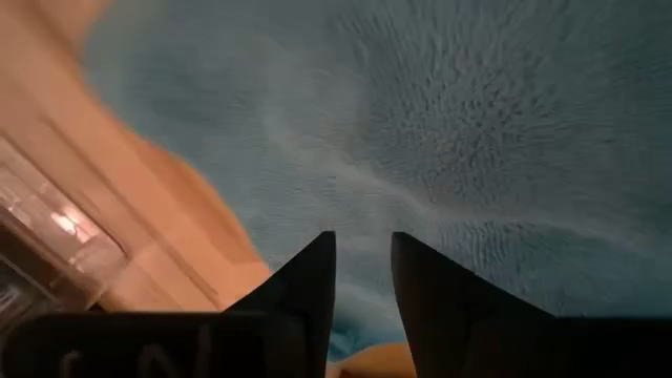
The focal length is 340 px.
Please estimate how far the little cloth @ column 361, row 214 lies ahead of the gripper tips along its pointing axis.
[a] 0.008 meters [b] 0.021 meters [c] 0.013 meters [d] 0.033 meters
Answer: d
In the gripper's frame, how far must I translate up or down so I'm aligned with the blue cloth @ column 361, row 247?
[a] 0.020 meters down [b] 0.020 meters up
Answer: a
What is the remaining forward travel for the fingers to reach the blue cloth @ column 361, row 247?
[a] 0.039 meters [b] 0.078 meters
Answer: a
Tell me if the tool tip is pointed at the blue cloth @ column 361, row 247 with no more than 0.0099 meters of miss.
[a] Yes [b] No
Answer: b
